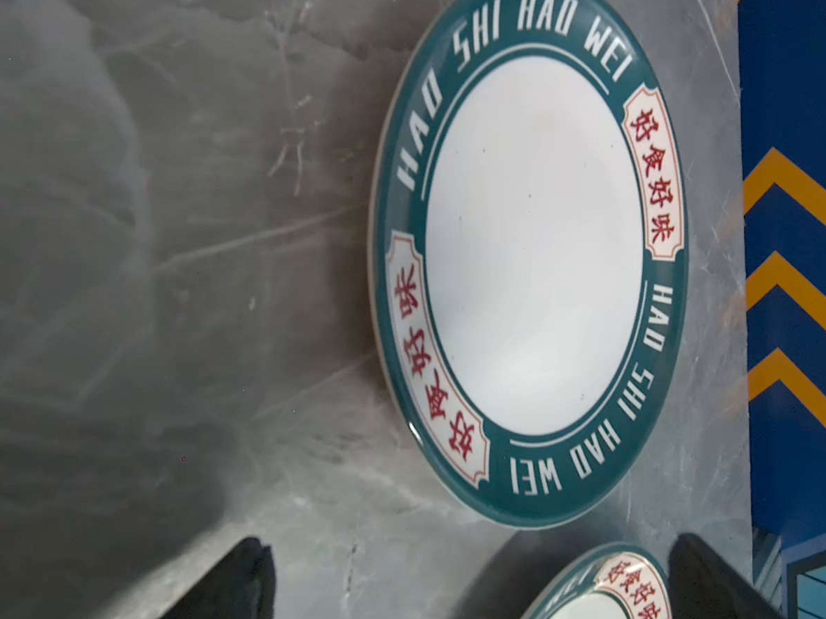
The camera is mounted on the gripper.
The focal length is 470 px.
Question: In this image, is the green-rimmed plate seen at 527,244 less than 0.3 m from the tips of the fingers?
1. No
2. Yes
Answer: 2.

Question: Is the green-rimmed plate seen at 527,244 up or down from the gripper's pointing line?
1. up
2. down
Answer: 1.

